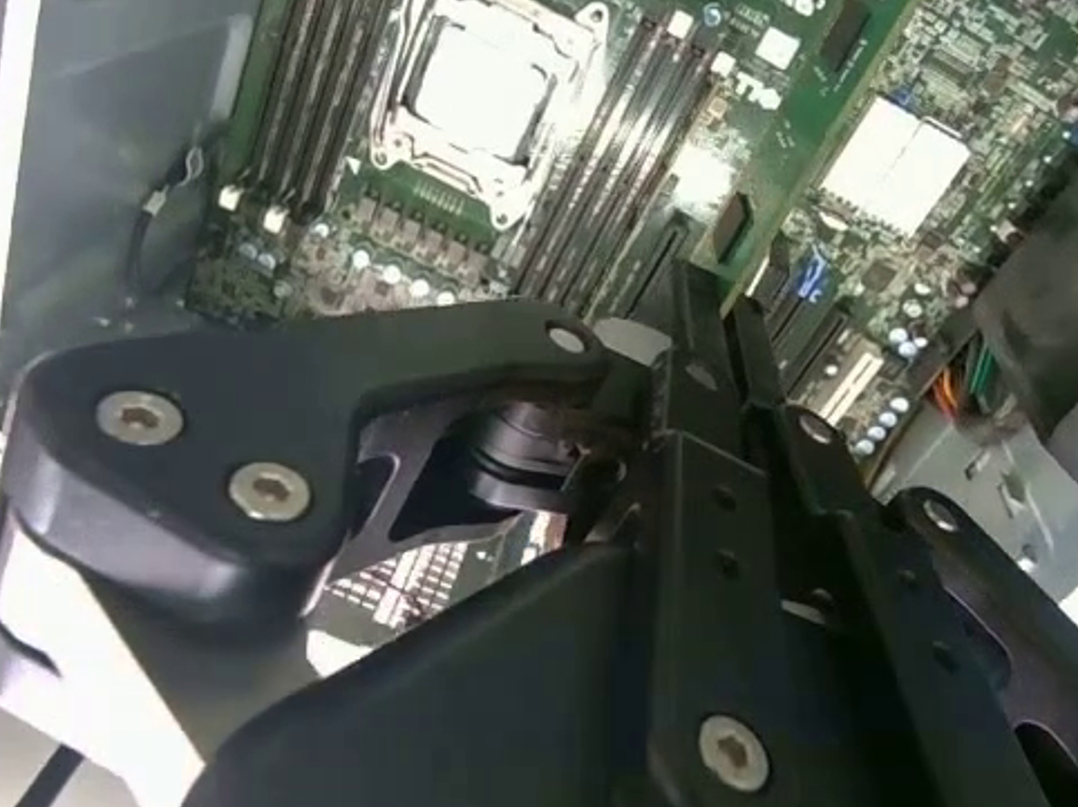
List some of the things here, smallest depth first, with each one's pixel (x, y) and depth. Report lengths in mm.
black RAM slot: [732, 224], 170 mm
black RAM slot: [656, 139], 358 mm
black cable: [193, 166], 360 mm
black RAM slot: [542, 244], 383 mm
black RAM slot: [812, 334], 397 mm

